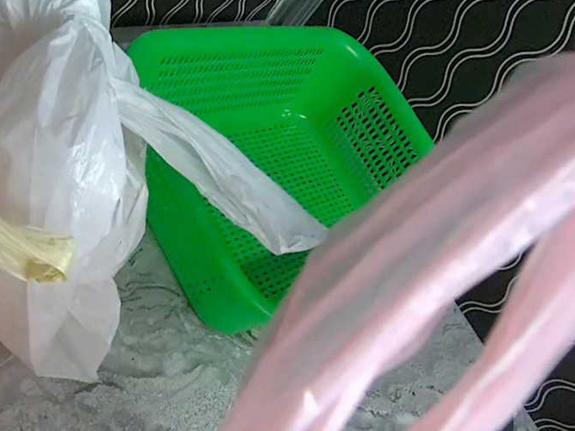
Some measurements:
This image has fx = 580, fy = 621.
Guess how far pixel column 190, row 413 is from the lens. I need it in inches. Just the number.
17
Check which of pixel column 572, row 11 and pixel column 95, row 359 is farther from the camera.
pixel column 572, row 11
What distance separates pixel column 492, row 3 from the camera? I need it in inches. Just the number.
30
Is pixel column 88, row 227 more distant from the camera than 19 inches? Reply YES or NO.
NO
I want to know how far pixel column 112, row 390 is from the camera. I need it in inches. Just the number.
16
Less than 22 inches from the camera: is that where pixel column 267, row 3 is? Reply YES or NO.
NO
